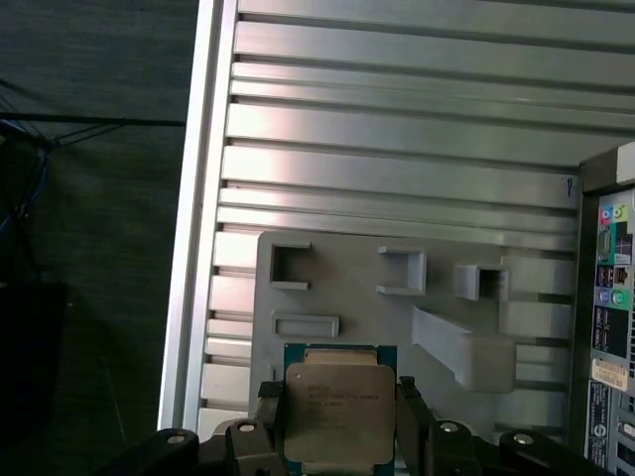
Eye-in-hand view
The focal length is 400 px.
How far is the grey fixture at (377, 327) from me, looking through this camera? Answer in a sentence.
The grey fixture at (377, 327) is at a depth of 34.9 cm.
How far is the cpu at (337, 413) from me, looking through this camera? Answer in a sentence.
The cpu at (337, 413) is at a depth of 15.2 cm.
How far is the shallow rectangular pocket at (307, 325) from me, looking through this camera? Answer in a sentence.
The shallow rectangular pocket at (307, 325) is at a depth of 34.0 cm.
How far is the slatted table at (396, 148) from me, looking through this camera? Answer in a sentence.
The slatted table at (396, 148) is at a depth of 36.4 cm.
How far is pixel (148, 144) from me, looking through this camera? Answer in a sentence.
Pixel (148, 144) is at a depth of 124.7 cm.
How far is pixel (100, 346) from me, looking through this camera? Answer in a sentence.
Pixel (100, 346) is at a depth of 120.1 cm.
